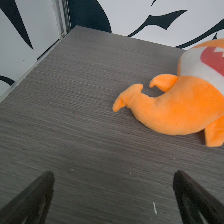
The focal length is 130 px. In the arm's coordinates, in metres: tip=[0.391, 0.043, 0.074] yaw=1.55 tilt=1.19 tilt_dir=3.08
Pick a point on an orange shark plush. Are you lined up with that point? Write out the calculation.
Orange shark plush: at (190, 97)
Spot straight below the gripper: (105, 195)
Gap right in the picture ≈ 0.104 m
Gap up in the picture ≈ 0.090 m
Picture right, in the arm's axes = (cos(yaw), sin(yaw)) = (cos(1.55), sin(1.55)) = (0.021, 1.000)
Picture up, in the arm's axes = (-sin(yaw), cos(yaw)) = (-1.000, 0.021)
Move = gap right × picture right + gap up × picture up = 0.104 × (0.021, 1.000) + 0.090 × (-1.000, 0.021) = (-0.088, 0.106) m
Target = tip + move = (0.391, 0.043) + (-0.088, 0.106) = (0.303, 0.149) m
Distance to move = √((-0.088)² + 0.106²) = 0.138 m
Lined up (within 0.02 m)? 0.138 ≥ 0.02, so no
